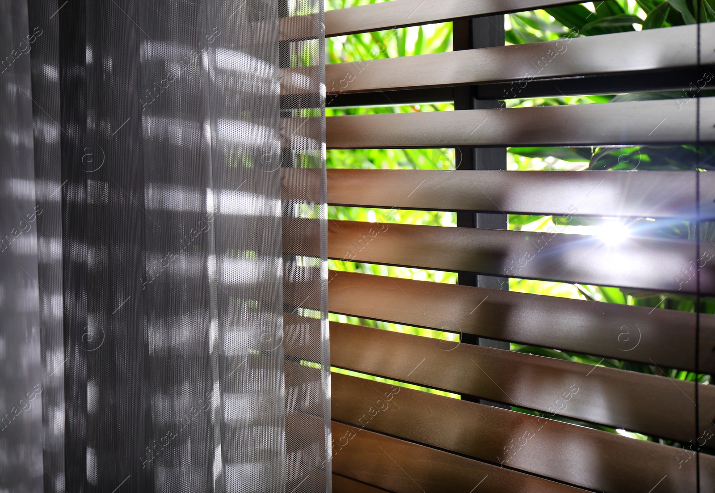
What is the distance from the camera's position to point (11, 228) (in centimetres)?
107

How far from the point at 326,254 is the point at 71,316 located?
25.0 inches

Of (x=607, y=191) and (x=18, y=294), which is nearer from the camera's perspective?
(x=607, y=191)

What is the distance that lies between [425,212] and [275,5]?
1015 mm

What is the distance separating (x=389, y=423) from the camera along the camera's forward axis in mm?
1092

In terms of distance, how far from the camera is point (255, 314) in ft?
2.56

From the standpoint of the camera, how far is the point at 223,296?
80cm

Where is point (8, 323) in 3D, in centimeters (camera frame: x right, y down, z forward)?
(-81, 18, 108)

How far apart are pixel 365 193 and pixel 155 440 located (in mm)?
681

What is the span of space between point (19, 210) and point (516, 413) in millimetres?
1182

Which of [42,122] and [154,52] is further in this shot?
[42,122]

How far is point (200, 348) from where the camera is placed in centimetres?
85

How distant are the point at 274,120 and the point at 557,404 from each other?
714 millimetres

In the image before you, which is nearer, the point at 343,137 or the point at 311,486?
the point at 311,486

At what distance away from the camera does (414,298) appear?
1.06 metres

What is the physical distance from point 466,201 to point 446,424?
1.58 ft

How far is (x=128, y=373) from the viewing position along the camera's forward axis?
0.94 metres

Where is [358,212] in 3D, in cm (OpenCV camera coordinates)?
(0, -13, 178)

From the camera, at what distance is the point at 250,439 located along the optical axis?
2.55 feet

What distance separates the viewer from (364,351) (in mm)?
1143

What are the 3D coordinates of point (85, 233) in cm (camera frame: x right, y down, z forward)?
(-58, -3, 99)
